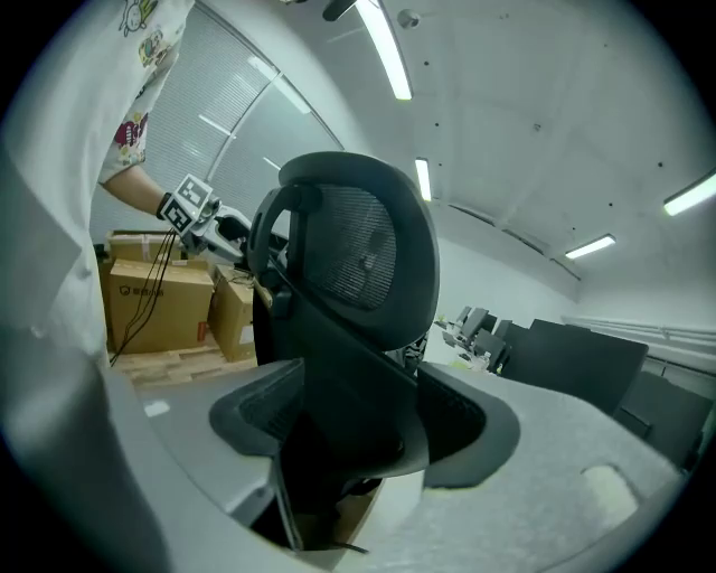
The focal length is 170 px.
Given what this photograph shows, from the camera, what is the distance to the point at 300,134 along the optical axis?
1.369 m

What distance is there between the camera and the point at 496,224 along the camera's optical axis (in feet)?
9.878

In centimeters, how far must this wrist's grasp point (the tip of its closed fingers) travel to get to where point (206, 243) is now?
35.6

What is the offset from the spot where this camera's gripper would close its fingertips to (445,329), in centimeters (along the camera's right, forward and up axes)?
(112.8, 189.1, -57.9)

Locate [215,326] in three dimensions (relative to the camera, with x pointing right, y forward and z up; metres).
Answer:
(-1.146, 1.085, -0.364)

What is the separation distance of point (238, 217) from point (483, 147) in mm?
2957

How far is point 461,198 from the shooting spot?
3.097 m

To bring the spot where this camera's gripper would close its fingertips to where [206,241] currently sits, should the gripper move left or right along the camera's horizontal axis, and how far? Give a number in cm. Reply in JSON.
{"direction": "left", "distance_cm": 28.5}

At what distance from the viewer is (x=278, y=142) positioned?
1.246 metres

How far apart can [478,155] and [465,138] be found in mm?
333

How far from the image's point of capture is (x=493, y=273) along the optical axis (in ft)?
9.744

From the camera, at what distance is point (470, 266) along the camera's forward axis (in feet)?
10.478

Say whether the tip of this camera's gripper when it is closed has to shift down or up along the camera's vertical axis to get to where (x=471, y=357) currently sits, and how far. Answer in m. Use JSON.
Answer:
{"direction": "down", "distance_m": 0.553}

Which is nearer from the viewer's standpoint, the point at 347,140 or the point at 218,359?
the point at 218,359

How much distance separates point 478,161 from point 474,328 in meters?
2.495

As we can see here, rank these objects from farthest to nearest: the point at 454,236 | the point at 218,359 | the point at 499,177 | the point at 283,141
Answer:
1. the point at 454,236
2. the point at 499,177
3. the point at 283,141
4. the point at 218,359

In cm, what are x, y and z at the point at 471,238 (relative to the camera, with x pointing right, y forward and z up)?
(245.9, 324.2, 91.3)

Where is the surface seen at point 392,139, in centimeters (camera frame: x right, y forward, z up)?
(59.7, 249.5, 255.1)

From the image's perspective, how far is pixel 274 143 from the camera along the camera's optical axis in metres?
1.225

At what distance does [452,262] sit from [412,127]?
2685 millimetres

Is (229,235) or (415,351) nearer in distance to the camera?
(229,235)

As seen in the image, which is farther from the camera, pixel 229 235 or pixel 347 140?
pixel 347 140

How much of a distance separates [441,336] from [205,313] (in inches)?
79.39

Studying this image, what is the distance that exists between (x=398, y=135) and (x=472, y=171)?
55.20 inches

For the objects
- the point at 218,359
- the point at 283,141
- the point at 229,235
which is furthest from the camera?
the point at 283,141

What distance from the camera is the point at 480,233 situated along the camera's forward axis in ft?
10.415

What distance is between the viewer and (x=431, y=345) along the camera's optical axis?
3.788 ft
